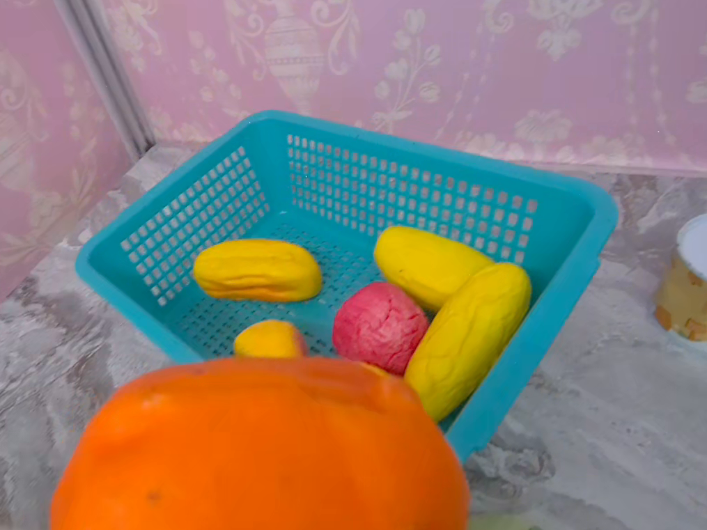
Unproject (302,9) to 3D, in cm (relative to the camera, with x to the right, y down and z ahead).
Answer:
(-6.2, -27.4, 54.8)

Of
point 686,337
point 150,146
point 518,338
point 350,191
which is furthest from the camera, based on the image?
point 150,146

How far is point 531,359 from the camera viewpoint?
0.884ft

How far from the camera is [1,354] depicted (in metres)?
0.453

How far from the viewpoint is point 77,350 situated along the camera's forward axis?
0.446 meters

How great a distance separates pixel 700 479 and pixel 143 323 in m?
0.363

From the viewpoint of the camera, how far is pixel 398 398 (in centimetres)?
7.4

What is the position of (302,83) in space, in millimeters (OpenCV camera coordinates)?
(-69, -217, 610)

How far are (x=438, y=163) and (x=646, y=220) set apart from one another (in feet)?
0.656

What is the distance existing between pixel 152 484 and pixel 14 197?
702mm

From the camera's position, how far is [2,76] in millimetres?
547

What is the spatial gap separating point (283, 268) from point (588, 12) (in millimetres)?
340

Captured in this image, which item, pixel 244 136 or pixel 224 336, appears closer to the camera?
pixel 224 336

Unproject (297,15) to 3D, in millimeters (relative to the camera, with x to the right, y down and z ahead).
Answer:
(-69, -271, 554)

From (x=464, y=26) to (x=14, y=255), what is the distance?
63.0cm

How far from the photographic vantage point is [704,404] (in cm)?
35.7

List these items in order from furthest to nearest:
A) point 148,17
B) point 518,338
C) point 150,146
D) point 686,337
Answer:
point 150,146 → point 148,17 → point 686,337 → point 518,338

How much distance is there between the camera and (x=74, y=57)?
642mm

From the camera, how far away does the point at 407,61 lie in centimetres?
55.0

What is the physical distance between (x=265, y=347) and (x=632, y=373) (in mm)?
259

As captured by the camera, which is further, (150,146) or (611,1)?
(150,146)

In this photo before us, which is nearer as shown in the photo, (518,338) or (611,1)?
(518,338)

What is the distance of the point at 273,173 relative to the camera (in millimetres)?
530
